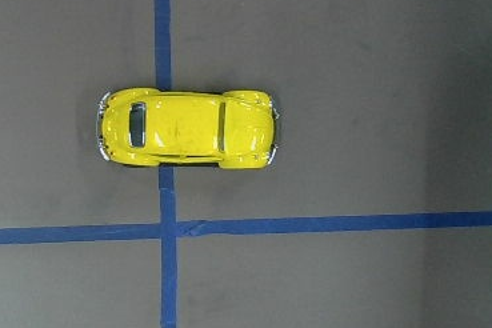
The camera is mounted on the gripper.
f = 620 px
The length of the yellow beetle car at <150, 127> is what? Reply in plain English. The true length of the yellow beetle car at <150, 127>, not its pixel size, is 11.1 cm.
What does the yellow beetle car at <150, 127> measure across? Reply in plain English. The yellow beetle car at <150, 127> is approximately 4.3 cm in width.
